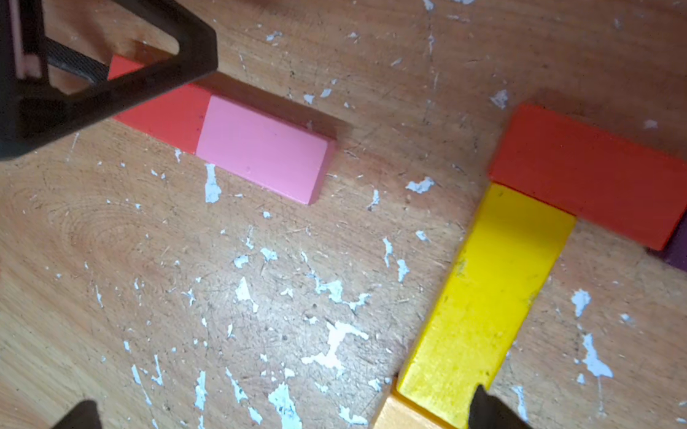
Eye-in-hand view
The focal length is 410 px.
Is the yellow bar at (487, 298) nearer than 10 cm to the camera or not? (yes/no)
no

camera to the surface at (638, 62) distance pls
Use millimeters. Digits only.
164

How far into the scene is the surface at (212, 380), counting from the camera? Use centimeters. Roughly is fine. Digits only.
22

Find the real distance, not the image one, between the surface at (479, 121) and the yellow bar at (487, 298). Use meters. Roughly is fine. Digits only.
0.07

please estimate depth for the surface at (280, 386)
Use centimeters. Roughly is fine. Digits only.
21

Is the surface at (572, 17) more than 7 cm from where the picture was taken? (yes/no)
yes

